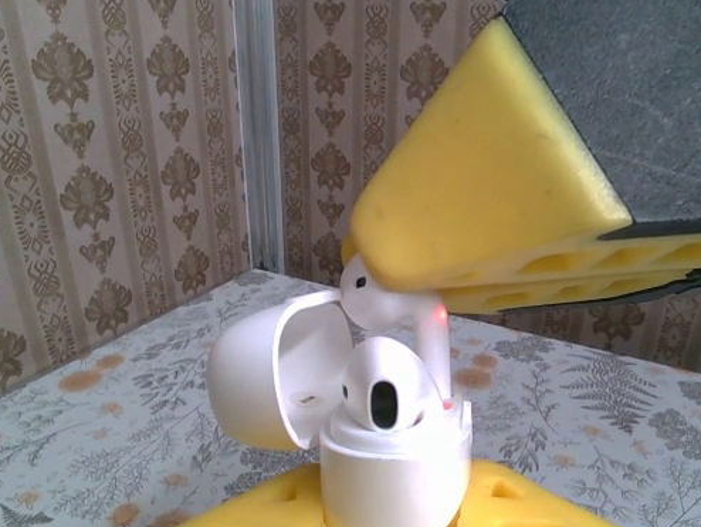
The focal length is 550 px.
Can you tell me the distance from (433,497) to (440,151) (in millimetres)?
47

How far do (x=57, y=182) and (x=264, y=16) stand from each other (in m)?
0.370

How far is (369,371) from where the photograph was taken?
0.071 metres

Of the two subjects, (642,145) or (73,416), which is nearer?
(642,145)

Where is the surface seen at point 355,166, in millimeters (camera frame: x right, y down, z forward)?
(8, -138, 808)

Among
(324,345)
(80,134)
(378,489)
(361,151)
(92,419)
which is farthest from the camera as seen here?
(361,151)

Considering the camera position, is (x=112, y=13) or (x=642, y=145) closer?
(x=642, y=145)

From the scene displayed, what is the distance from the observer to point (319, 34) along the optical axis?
77.2cm

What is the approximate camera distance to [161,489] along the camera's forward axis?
1.429ft

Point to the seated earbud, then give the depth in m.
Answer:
(383, 385), 0.070 m

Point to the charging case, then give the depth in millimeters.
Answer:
[389, 520], 67 millimeters

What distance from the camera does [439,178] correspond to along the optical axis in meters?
0.079

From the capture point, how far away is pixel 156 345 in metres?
0.649

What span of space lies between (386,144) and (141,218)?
1.105 feet

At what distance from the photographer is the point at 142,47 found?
26.57 inches

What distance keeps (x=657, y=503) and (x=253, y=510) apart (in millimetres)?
456

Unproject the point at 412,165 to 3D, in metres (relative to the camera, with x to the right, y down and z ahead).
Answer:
(0.009, -0.014, 0.082)

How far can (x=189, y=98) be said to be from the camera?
2.460ft

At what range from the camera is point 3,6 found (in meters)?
0.540
